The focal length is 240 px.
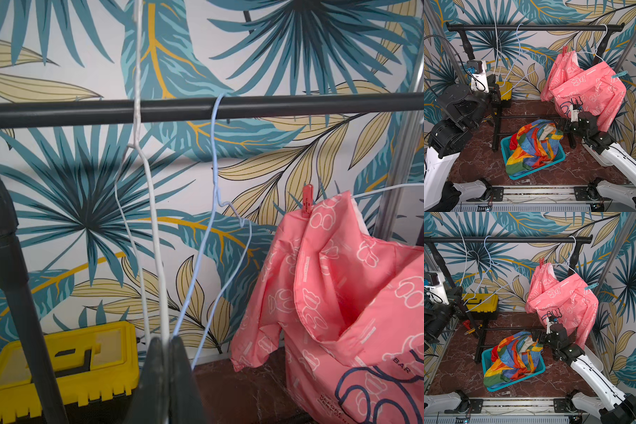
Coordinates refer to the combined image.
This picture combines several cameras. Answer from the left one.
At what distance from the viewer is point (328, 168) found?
0.773 metres

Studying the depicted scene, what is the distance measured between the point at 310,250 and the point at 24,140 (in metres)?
0.606

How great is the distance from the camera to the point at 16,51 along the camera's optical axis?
0.397m

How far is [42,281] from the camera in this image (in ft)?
1.800

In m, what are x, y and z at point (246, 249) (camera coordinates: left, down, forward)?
(-0.091, 0.103, 0.718)

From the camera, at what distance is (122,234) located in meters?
0.598

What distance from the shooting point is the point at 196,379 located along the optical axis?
71.8 centimetres

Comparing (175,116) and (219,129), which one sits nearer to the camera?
(175,116)

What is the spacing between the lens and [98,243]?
0.578 m

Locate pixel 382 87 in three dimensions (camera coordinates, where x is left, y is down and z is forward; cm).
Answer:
(-44.7, -31.7, 74.6)

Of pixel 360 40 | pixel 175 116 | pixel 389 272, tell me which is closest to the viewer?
pixel 175 116

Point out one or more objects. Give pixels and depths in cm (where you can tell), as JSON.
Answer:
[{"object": "bare white hanger", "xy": [154, 220]}, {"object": "red-pink pin", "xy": [307, 202], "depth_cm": 46.0}]

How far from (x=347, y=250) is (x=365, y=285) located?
0.052 metres

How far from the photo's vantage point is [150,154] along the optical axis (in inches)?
22.37

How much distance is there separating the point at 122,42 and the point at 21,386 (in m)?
0.740

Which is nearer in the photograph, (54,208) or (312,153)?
(54,208)

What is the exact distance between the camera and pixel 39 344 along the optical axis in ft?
0.754

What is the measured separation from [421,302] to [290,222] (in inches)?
7.56
